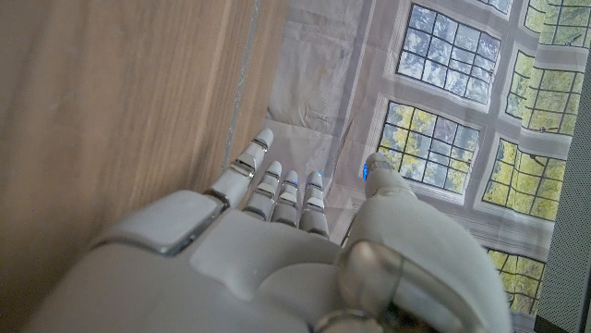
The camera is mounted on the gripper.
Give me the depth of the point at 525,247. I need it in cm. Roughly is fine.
I'd say 61 centimeters.
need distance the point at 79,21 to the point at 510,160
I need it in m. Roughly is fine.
Roughly 0.82 meters.
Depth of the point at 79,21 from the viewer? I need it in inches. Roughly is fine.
Roughly 3 inches from the viewpoint.
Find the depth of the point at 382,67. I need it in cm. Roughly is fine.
Approximately 51 centimeters.
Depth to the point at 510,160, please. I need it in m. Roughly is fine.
Depth: 0.56 meters.
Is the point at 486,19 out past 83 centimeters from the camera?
No
